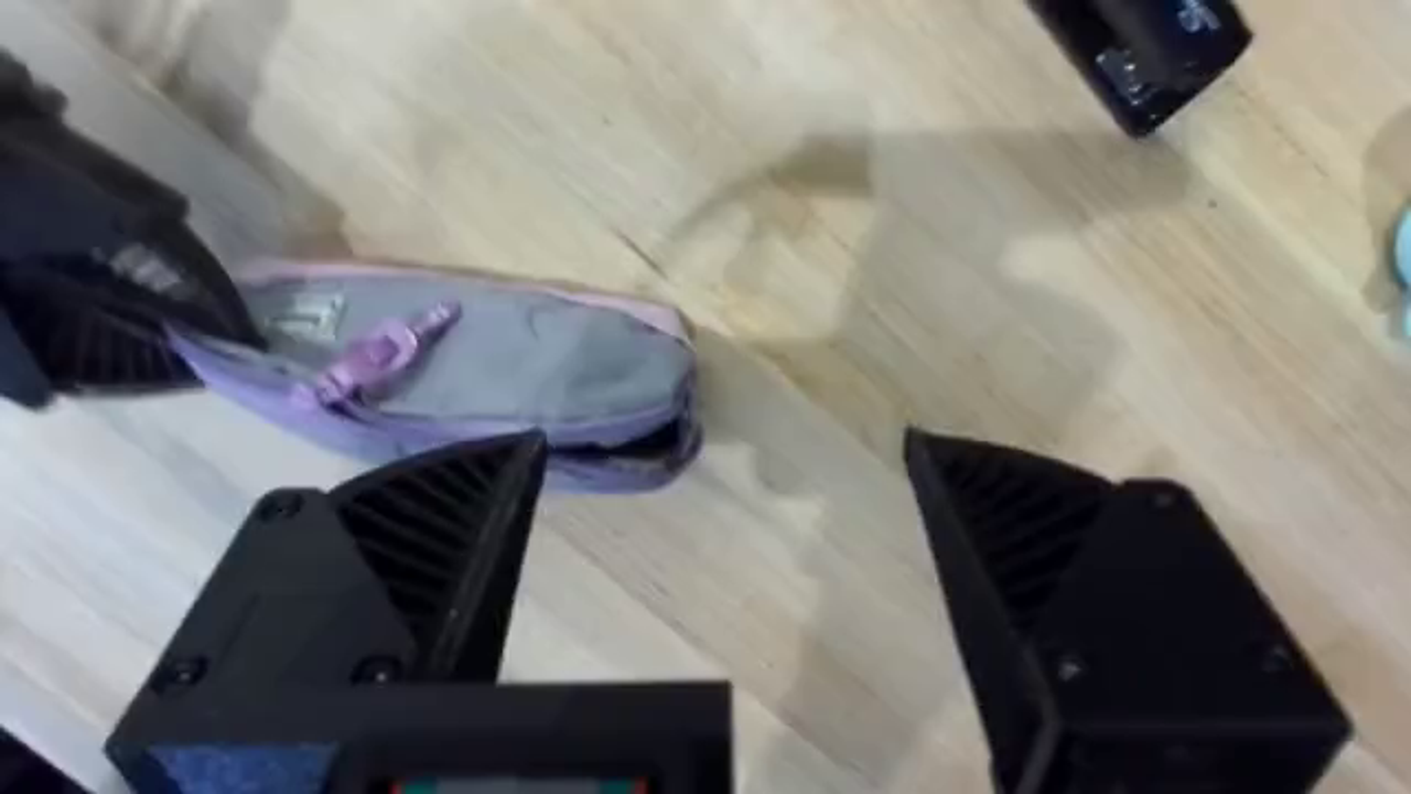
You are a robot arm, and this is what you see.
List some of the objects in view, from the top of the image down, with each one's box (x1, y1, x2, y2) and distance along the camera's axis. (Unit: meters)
black plastic object: [1030, 0, 1252, 137], 0.292 m
black plastic object: [0, 51, 260, 406], 0.271 m

